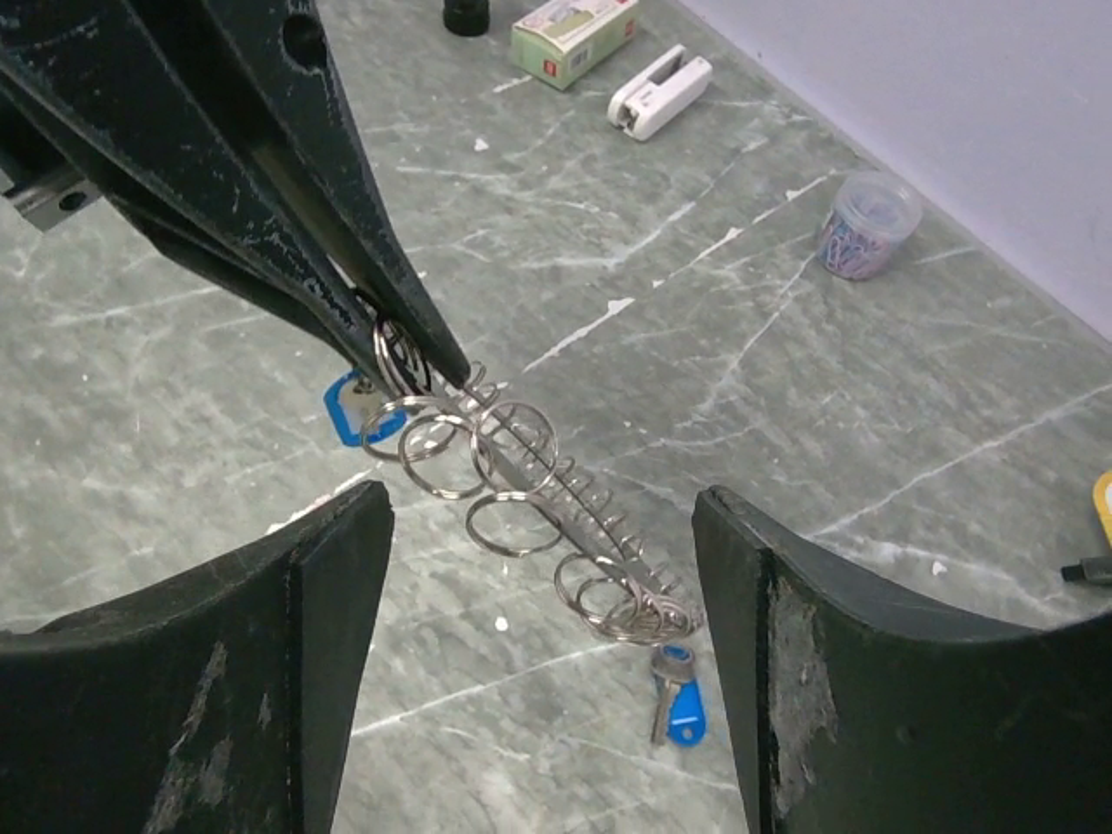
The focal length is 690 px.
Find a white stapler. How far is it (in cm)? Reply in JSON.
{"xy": [673, 79], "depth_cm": 55.6}
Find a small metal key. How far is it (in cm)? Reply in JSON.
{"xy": [673, 664], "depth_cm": 36.5}
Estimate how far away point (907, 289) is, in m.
0.519
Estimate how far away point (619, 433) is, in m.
0.429
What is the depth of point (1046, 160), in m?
0.507
